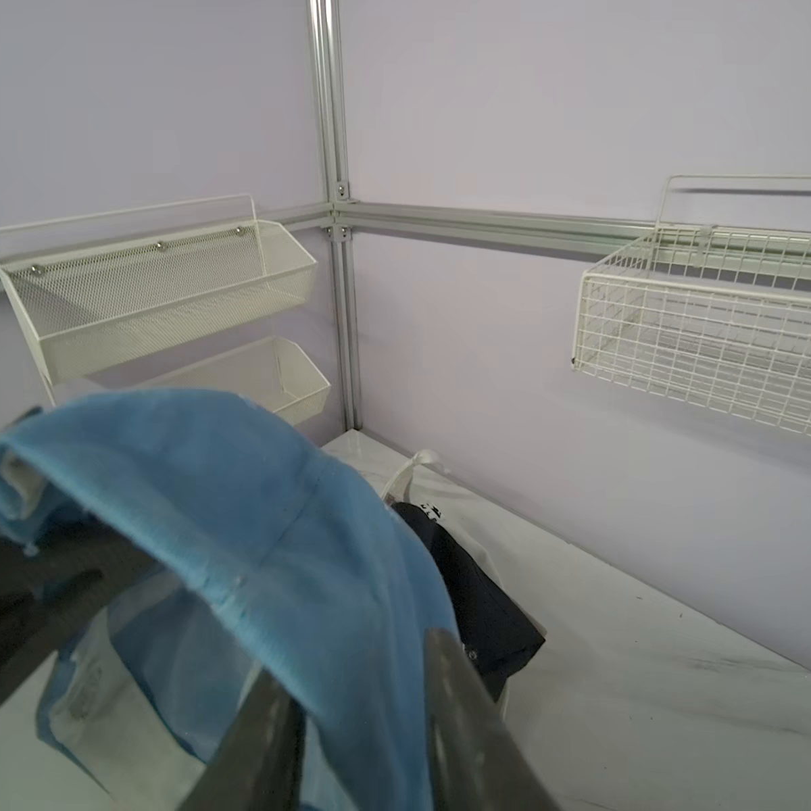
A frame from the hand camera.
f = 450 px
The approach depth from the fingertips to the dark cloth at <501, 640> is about 0.22 m.
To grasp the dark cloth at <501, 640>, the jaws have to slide right.
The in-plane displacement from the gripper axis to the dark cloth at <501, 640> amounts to 0.13 m right and 0.29 m down.
